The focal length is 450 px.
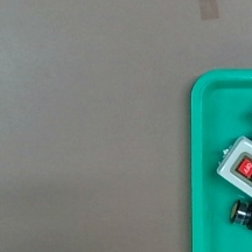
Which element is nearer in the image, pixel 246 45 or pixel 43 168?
pixel 246 45

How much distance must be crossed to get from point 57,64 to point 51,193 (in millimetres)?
174

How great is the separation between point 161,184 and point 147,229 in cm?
6.6

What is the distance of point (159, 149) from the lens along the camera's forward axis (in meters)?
0.614

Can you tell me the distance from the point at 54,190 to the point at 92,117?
115mm

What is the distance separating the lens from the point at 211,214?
604 mm

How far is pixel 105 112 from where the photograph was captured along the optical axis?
623mm

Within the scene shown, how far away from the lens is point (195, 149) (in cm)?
58.1

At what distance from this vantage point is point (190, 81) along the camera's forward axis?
601mm

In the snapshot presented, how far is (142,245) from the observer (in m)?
0.626

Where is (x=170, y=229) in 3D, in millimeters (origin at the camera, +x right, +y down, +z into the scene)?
(62, 143, 619)

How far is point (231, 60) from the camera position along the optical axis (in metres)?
0.591

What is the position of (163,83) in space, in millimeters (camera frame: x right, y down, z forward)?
(52, -56, 608)

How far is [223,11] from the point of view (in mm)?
588

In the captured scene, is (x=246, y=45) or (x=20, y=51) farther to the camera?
(x=20, y=51)

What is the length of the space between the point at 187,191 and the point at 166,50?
19.2 cm

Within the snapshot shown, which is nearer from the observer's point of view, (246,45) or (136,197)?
(246,45)

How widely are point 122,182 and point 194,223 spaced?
11.2cm

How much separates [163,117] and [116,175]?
10.3 centimetres

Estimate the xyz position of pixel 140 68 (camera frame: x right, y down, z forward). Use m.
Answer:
(0.021, -0.076, 0.612)

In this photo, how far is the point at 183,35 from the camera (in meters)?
0.599
